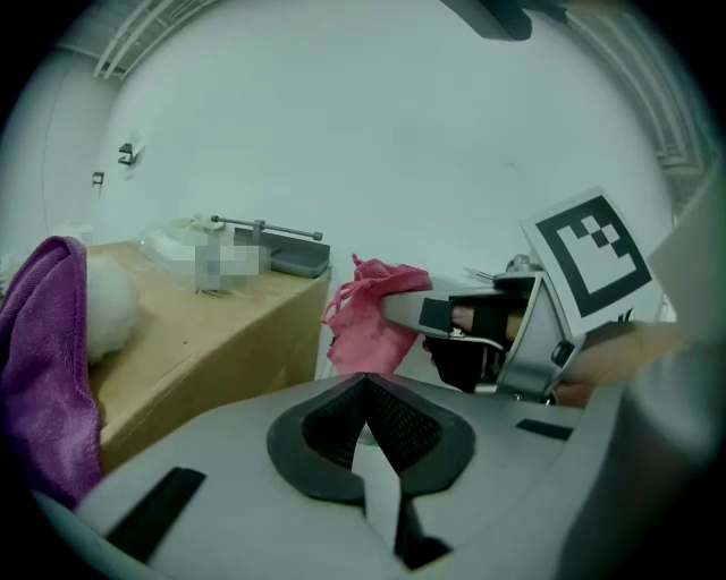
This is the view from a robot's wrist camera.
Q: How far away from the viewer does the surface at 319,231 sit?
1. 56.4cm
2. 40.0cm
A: 2.
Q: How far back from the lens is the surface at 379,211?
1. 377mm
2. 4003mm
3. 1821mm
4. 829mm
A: 1.
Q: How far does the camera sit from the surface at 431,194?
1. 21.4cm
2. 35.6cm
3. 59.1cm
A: 2.
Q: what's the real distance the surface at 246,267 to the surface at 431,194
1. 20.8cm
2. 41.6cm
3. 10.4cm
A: 2.
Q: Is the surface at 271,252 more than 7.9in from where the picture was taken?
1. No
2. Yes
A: 2.
